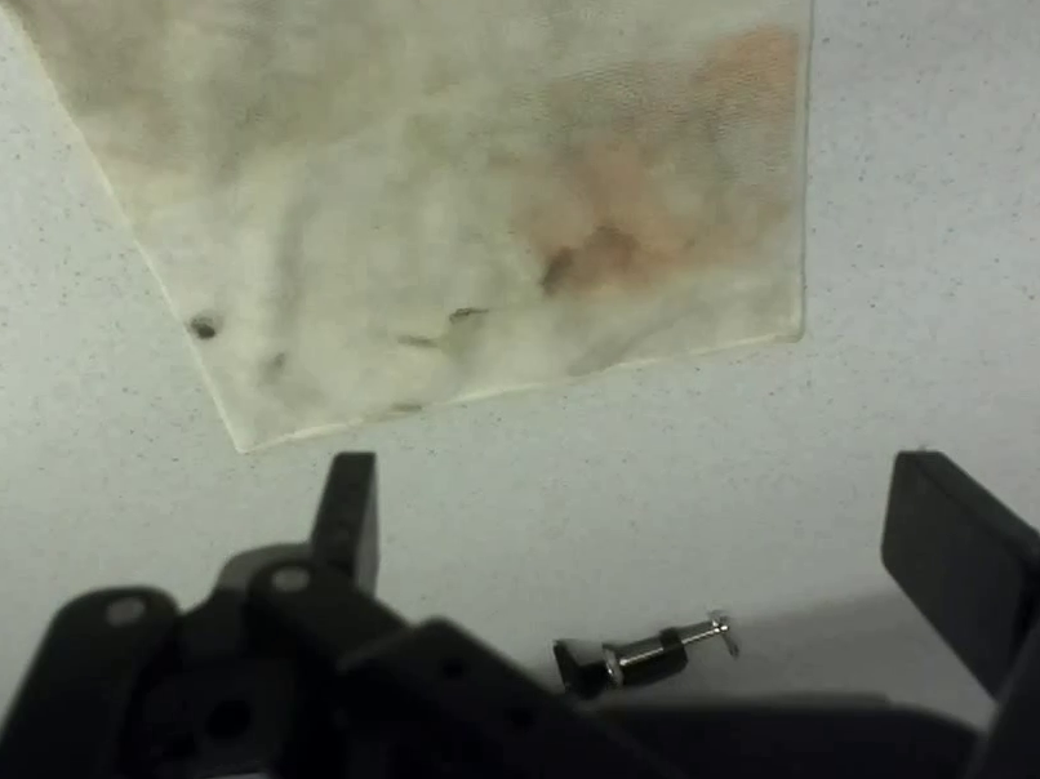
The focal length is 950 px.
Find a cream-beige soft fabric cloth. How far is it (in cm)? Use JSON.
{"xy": [438, 106], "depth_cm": 38.0}
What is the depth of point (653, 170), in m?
0.404
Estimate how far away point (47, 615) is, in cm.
59.5
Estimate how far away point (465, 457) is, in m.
0.516
